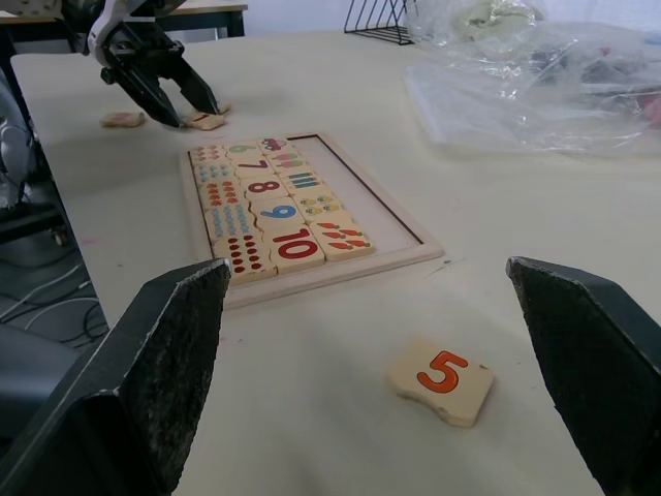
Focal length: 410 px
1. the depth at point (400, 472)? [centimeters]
13.3 cm.
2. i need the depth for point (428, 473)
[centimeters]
13.2 cm.
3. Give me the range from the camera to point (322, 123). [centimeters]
40.1 cm.
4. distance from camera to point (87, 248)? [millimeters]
233 mm.
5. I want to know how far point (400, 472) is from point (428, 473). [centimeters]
0.9 cm.
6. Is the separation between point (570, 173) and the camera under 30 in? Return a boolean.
True
